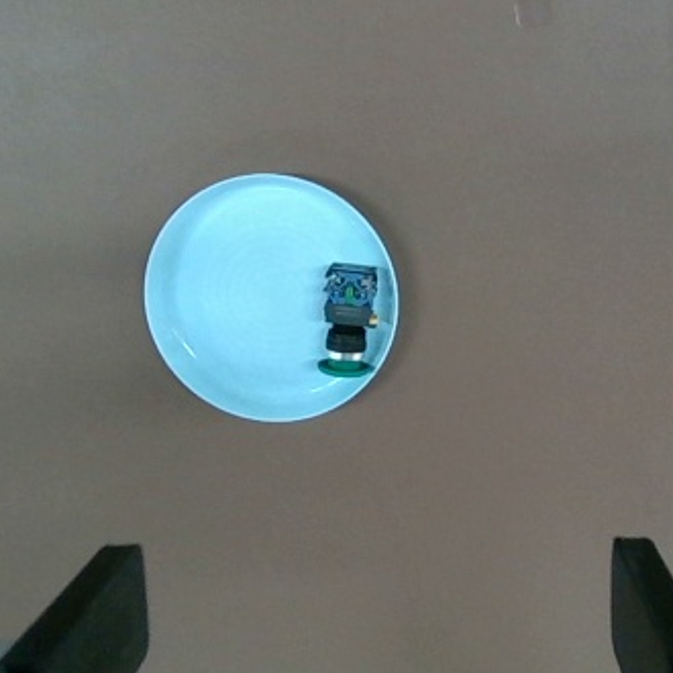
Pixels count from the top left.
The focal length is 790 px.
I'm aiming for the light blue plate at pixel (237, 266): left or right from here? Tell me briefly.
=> Left!
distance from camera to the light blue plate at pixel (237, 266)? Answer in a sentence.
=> I'd estimate 577 millimetres.
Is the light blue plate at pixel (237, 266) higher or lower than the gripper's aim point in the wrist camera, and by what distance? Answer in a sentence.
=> Move 18 millimetres up.
